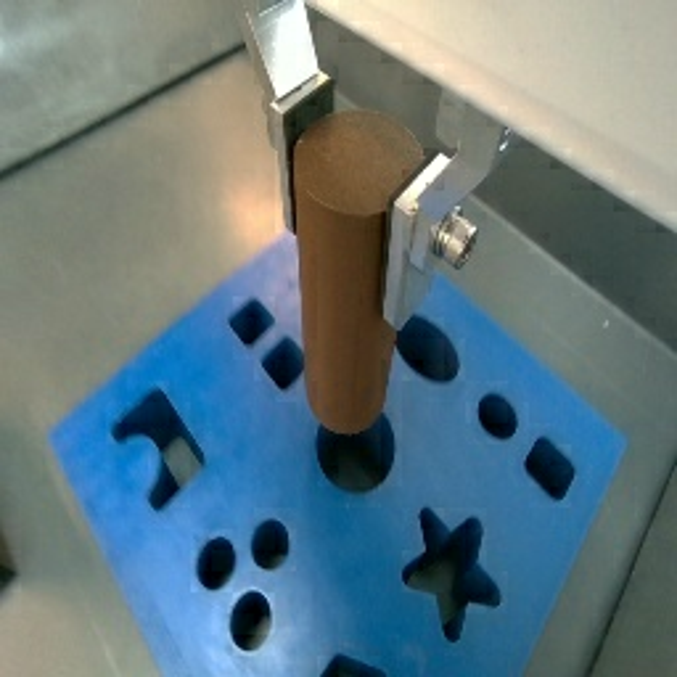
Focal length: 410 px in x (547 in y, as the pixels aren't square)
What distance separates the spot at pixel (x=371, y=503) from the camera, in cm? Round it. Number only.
21
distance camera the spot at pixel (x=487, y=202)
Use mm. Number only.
384
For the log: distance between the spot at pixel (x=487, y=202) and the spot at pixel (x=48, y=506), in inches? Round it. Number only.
15
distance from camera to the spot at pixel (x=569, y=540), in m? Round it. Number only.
0.20
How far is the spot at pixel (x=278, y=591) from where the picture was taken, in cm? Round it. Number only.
19
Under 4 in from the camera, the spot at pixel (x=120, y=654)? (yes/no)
no
